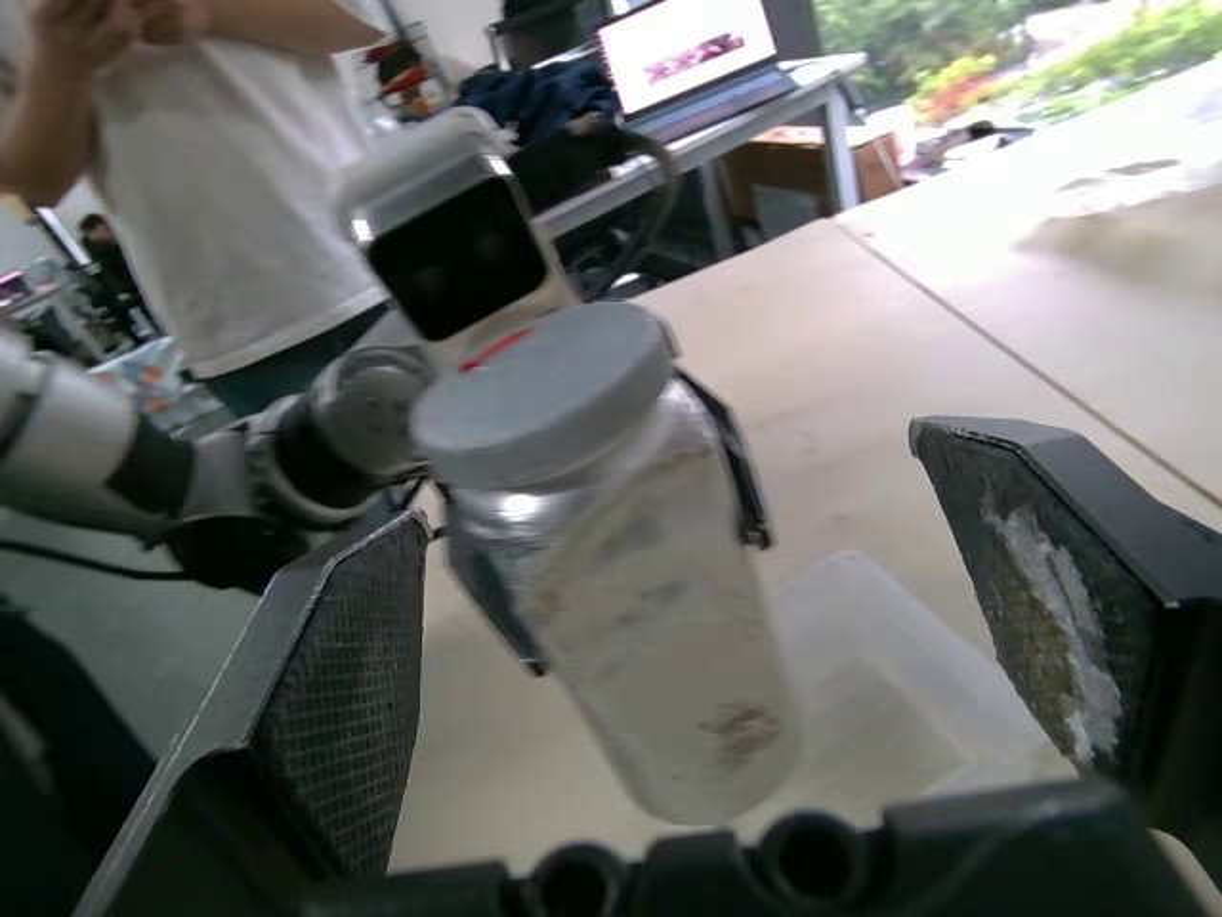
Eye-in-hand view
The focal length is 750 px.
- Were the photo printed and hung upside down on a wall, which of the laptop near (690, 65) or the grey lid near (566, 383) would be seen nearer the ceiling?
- The grey lid
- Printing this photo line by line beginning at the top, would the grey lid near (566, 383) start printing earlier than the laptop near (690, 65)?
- No
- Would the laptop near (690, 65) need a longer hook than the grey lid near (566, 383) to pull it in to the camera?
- Yes
